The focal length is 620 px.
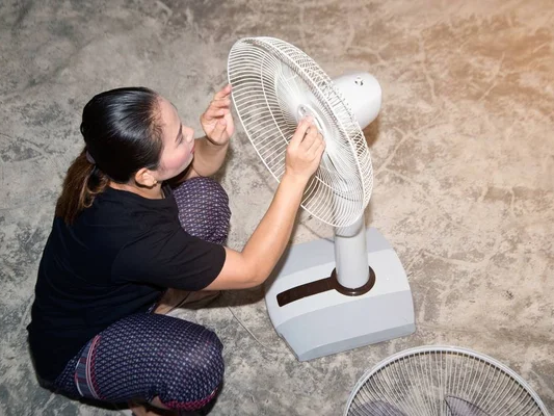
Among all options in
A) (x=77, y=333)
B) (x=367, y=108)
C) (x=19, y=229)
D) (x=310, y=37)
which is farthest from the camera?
(x=310, y=37)

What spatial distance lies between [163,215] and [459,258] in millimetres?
997

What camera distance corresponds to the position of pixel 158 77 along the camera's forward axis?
2.47 metres

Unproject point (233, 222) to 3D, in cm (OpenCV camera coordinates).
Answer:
(-15, 5, 208)

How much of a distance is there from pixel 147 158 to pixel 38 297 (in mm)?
477

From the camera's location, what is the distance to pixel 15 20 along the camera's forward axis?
2.69m

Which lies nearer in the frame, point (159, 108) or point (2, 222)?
point (159, 108)

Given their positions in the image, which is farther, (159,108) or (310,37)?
(310,37)

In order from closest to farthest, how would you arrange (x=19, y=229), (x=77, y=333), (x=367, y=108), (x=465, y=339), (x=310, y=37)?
(x=367, y=108) < (x=77, y=333) < (x=465, y=339) < (x=19, y=229) < (x=310, y=37)

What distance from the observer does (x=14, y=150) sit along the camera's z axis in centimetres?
231

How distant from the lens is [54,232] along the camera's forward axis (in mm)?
1382

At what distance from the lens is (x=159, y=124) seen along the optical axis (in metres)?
1.22

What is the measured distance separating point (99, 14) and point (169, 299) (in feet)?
4.82

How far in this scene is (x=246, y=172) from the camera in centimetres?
218

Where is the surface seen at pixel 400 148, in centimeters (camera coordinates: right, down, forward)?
(43, -21, 215)

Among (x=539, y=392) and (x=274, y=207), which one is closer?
(x=274, y=207)

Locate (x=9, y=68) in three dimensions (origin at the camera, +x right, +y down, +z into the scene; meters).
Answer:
(-1.09, -0.57, 2.54)

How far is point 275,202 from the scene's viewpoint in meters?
1.24

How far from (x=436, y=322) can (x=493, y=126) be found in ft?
2.52

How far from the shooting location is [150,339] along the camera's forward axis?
54.5 inches

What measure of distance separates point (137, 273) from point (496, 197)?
1245mm

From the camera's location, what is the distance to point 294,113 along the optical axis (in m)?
1.18

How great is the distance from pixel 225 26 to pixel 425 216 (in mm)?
1218
